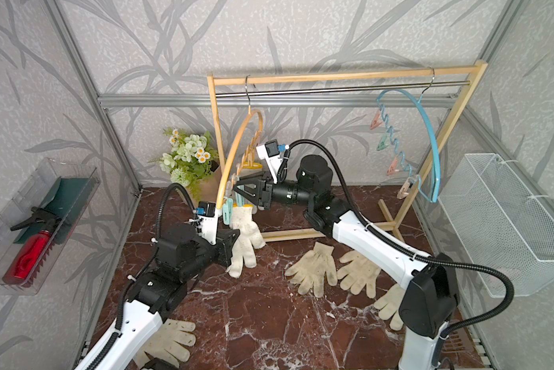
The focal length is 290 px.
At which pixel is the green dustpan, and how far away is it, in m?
(65, 196), 0.766 m
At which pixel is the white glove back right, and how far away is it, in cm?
(309, 271), 97.1 cm
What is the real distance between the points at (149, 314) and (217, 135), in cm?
41.6
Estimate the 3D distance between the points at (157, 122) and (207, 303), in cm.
65.3
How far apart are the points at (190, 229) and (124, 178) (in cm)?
77.5
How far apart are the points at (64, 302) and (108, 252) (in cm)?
26.1
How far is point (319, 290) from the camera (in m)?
0.929
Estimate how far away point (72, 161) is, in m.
0.876
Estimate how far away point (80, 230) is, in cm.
91.5
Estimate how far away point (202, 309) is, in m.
0.895
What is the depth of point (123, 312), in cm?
48.7
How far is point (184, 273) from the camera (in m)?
0.578
